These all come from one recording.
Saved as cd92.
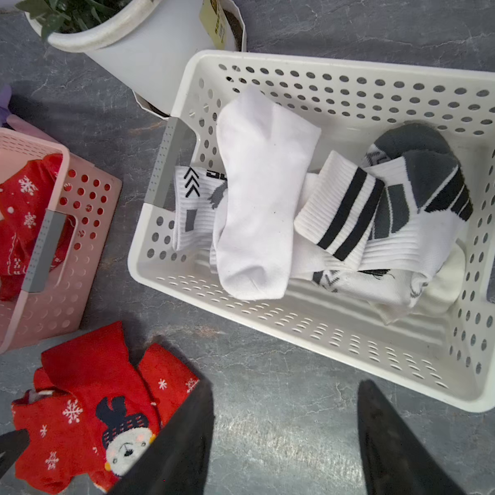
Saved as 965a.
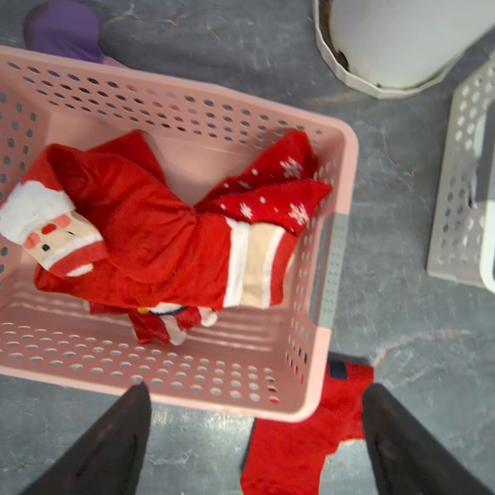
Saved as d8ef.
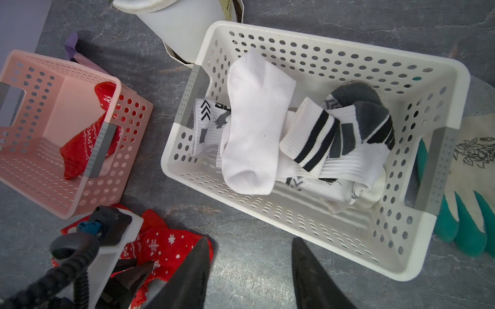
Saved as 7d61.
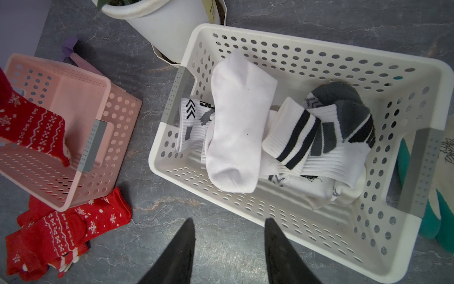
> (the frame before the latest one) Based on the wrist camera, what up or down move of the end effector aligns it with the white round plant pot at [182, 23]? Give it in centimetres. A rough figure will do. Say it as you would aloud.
up by twelve centimetres
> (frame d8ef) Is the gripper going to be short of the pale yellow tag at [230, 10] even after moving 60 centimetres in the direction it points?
no
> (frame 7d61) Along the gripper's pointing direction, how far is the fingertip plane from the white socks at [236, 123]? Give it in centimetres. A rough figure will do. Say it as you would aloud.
thirteen centimetres
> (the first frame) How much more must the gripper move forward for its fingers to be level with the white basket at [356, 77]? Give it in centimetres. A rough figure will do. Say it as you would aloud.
twenty centimetres
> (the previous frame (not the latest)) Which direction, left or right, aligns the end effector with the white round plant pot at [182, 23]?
left
